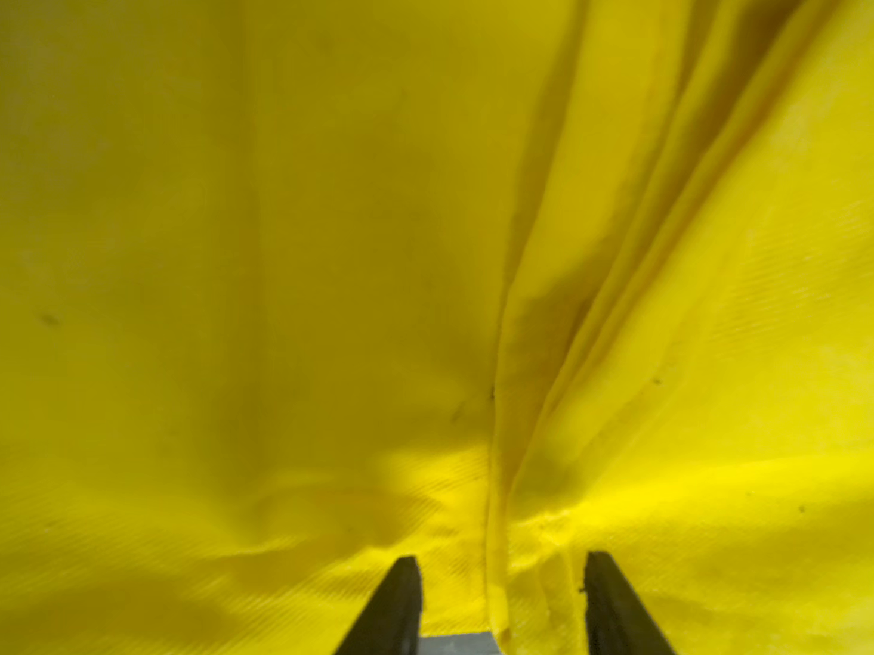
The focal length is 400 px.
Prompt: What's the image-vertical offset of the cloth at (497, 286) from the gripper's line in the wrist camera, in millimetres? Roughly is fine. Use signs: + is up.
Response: 57

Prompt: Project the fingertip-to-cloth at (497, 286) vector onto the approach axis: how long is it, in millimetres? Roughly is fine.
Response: 31

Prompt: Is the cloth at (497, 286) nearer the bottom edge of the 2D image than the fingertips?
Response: no

